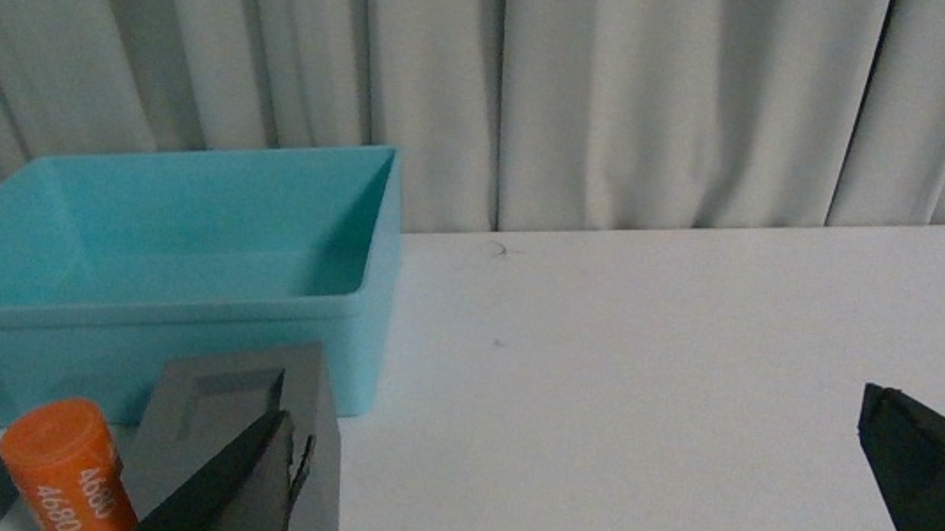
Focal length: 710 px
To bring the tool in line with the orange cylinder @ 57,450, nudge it left.
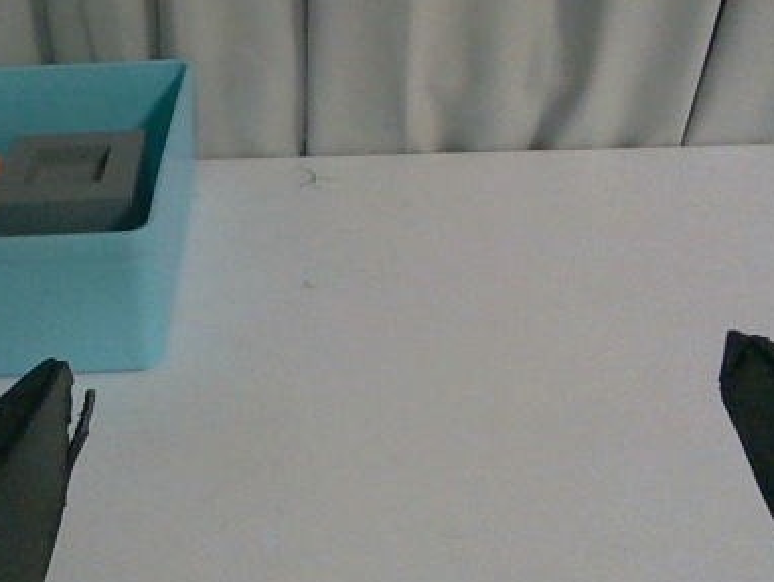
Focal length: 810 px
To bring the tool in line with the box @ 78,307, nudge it left.
